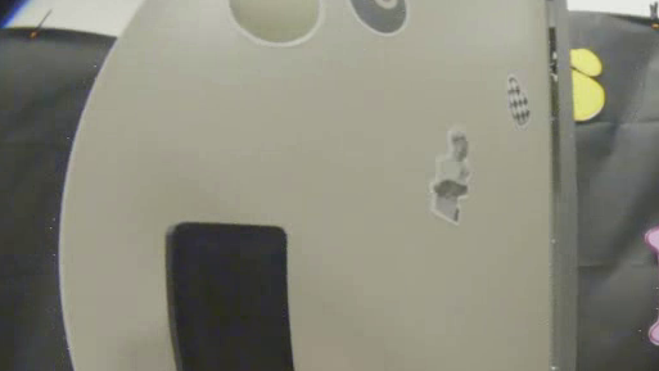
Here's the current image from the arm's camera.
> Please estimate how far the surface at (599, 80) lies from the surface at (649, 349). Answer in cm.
Somewhere around 76.4 cm.
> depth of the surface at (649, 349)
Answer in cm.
It's roughly 60.6 cm from the lens.
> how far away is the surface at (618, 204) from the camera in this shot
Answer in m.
The depth is 0.739 m.
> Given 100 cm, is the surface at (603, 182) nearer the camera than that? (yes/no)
Yes
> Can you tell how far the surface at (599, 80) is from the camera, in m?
Roughly 0.843 m from the viewpoint.
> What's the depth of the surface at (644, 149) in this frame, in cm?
74.0 cm, roughly.
